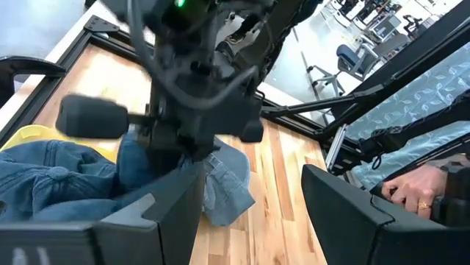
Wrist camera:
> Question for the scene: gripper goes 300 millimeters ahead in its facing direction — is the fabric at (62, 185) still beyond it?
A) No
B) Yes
A)
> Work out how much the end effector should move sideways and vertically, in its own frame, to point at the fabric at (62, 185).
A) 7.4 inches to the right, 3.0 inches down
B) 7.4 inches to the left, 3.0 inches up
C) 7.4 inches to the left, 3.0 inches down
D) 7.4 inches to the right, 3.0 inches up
C)
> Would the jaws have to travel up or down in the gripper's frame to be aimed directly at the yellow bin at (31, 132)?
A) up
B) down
B)
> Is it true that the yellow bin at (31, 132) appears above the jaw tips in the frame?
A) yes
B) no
A)
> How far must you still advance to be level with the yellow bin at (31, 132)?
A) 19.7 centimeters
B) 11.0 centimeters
A)
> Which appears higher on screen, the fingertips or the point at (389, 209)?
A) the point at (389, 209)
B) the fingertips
B)
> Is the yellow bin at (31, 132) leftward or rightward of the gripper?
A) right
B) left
B)
